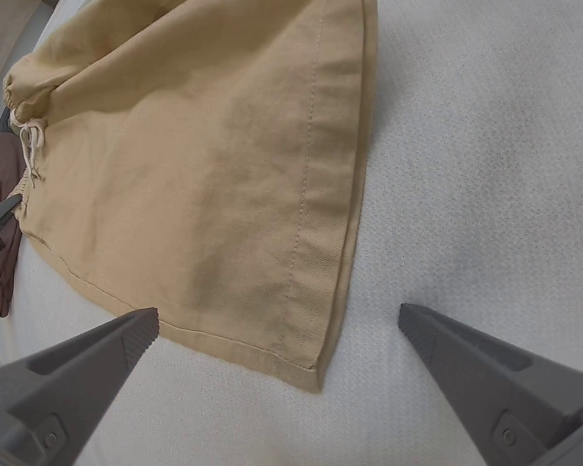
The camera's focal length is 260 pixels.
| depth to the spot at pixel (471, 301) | 81 millimetres |
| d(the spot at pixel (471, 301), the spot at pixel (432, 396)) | 38 millimetres |
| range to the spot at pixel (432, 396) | 84 millimetres |
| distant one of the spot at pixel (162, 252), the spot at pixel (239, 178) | the spot at pixel (162, 252) |
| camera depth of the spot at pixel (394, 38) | 94 millimetres |
